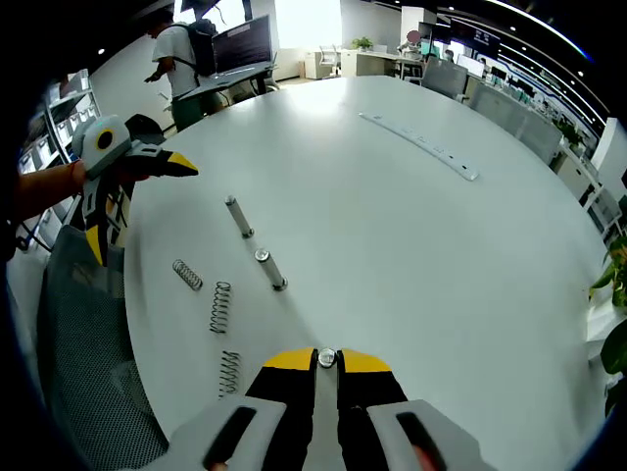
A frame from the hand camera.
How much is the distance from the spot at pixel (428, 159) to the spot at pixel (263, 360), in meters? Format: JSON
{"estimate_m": 0.388}
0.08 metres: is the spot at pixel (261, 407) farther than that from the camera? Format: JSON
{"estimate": false}
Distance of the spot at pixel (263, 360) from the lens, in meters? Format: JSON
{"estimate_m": 0.165}
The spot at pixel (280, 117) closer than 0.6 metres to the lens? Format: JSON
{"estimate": true}
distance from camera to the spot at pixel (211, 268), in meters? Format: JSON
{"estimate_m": 0.218}
